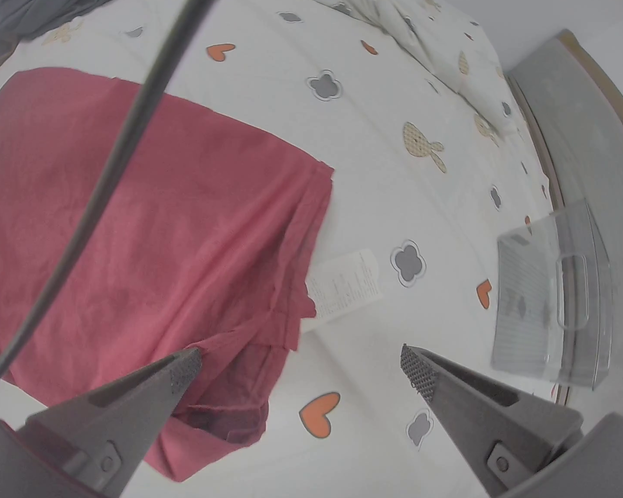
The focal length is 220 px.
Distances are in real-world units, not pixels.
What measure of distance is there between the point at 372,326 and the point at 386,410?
3.52 inches

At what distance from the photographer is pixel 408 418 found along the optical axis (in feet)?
0.632

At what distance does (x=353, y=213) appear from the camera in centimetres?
21.6

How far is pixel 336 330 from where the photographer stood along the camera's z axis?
18.7cm

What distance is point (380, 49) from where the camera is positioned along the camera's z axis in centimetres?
31.2

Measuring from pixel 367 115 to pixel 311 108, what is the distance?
7.7cm

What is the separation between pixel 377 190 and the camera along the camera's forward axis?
232 mm

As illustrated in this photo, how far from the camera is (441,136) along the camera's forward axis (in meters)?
0.302

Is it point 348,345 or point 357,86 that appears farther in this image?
point 357,86

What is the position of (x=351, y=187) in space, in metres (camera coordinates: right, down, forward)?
(0.041, -0.062, 0.222)

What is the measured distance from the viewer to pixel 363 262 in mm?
209

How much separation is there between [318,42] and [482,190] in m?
0.348

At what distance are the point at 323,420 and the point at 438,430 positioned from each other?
0.526ft

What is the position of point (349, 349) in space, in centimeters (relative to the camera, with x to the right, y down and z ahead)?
(3.4, 8.8, 18.7)

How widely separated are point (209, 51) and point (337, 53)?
0.603 feet

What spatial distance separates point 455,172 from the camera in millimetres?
292

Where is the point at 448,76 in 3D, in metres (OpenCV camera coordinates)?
(0.278, -0.343, 0.340)

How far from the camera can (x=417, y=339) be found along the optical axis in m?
0.213

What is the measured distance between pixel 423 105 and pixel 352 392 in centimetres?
40.8

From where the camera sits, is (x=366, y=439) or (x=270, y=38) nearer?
(x=366, y=439)
